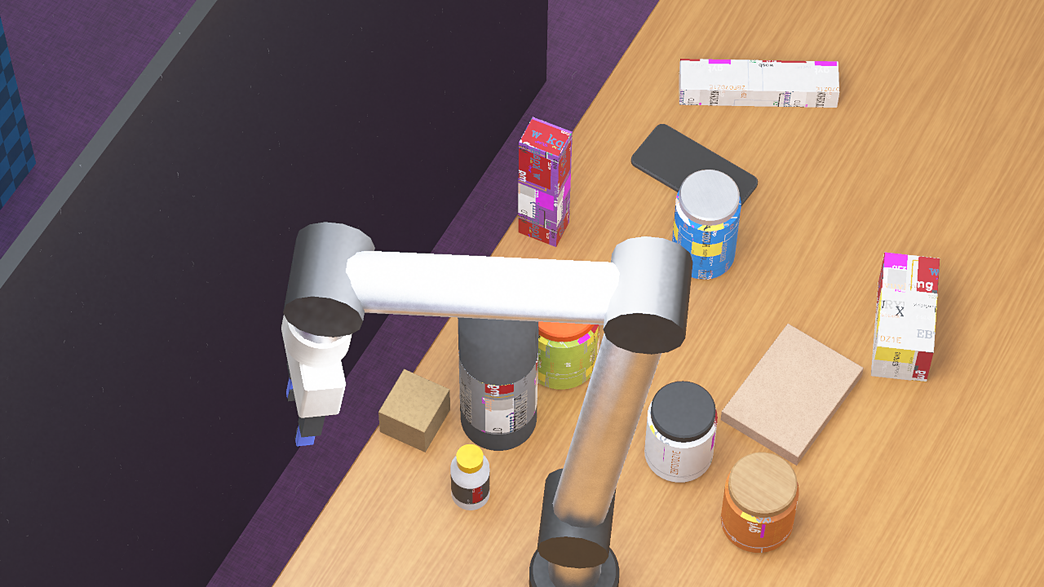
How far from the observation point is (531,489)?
345.7cm

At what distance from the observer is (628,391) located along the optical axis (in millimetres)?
2943

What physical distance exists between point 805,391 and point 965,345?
0.21m

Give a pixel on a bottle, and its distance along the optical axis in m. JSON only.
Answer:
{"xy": [470, 478], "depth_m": 3.384}

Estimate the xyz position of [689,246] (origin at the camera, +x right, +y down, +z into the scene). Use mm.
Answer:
(194, -54, 3539)

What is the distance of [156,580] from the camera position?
161.33 inches

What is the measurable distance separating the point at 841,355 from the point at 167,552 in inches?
41.44

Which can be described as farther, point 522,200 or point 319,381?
point 522,200

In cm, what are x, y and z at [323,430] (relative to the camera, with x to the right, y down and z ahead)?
(-28.9, 19.9, 443.5)

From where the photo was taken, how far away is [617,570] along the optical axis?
3369mm

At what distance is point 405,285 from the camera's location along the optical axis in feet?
9.39

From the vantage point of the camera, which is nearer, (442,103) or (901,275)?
(901,275)

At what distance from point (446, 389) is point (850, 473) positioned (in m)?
0.47

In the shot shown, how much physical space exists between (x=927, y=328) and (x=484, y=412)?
1.704ft

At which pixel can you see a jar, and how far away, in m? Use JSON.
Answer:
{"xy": [680, 431], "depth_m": 3.371}

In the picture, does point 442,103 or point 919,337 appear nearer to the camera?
point 919,337

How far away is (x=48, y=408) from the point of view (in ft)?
11.42

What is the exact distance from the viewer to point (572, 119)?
4712mm

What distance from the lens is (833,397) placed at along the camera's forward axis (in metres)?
3.49
